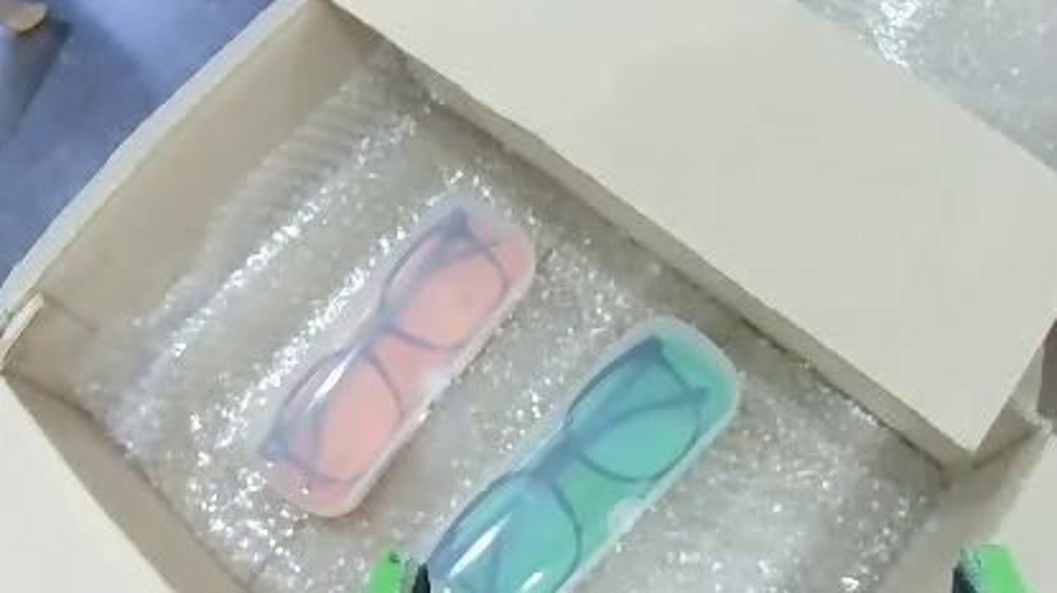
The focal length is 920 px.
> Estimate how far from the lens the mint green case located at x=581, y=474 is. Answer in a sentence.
The mint green case located at x=581, y=474 sits 381mm from the camera.
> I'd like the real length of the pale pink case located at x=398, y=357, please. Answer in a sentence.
At full length, the pale pink case located at x=398, y=357 measures close to 173mm.
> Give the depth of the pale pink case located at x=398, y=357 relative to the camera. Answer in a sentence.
From the lens, the pale pink case located at x=398, y=357 is about 432mm away.
